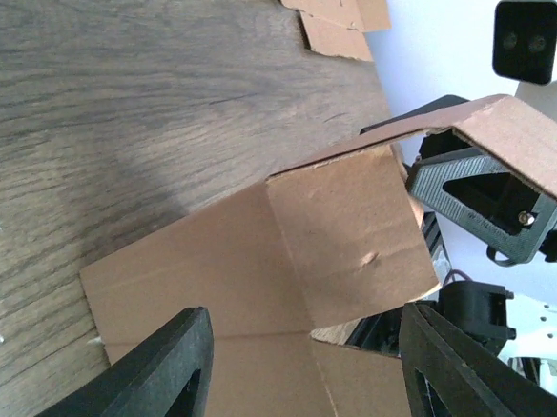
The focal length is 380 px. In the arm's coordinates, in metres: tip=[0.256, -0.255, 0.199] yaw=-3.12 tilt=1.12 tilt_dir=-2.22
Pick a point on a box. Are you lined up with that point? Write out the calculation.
Box: at (276, 273)
Going straight down, the gripper lands at: (36, 327)
Error right in the picture ≈ 0.014 m
Error up in the picture ≈ 0.018 m
Picture right, in the arm's axes = (cos(yaw), sin(yaw)) = (cos(-3.12), sin(-3.12)) = (-1.000, -0.022)
Picture up, in the arm's axes = (-sin(yaw), cos(yaw)) = (0.022, -1.000)
Move = error right * picture right + error up * picture up = 0.014 * (-1.000, -0.022) + 0.018 * (0.022, -1.000) = (-0.014, -0.018) m
Target = tip + move = (0.256, -0.255) + (-0.014, -0.018) = (0.242, -0.273) m
Length of the move = sqrt((-0.014)^2 + (-0.018)^2) = 0.023 m
Lined up (within 0.02 m)? 0.023 >= 0.02, so no
